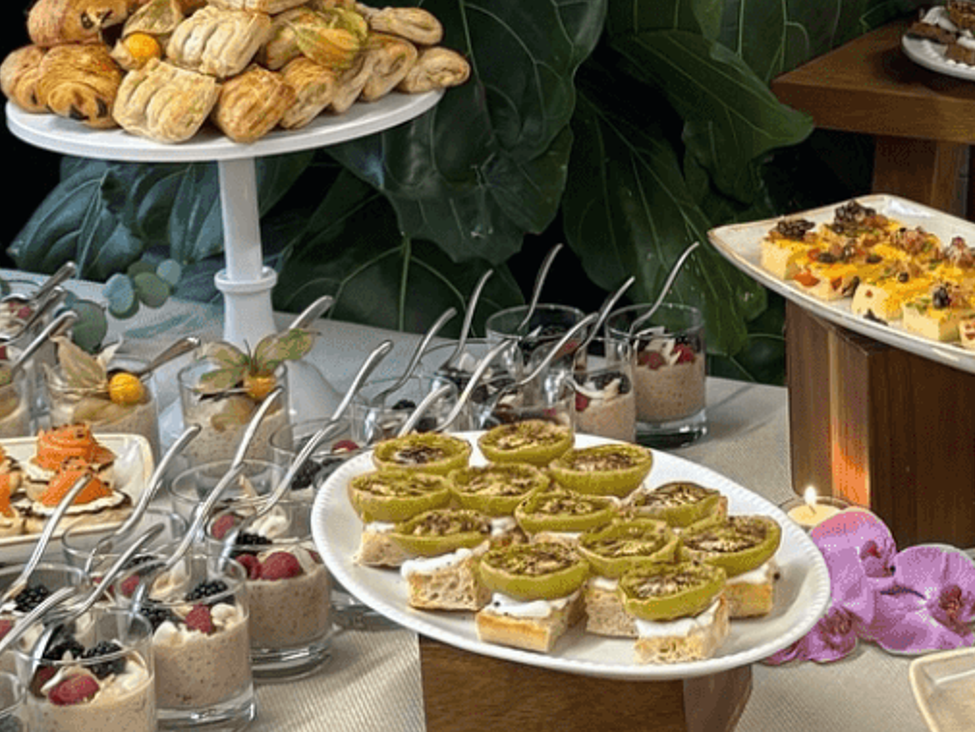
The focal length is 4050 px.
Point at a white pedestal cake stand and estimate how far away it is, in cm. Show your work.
Position in the image: (236, 190)
Opposite edges: (8, 128), (435, 107)
Apparent span = sqrt((435 - 8)**2 + (128 - 107)**2) = 428 px
Real span ~ 25.2 cm
Distance from the camera = focal length * real span / apparent span = 4050 * 25.2 / 428 = 238.5 cm
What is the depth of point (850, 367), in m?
2.243
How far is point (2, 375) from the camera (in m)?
2.352
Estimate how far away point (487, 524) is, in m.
1.997
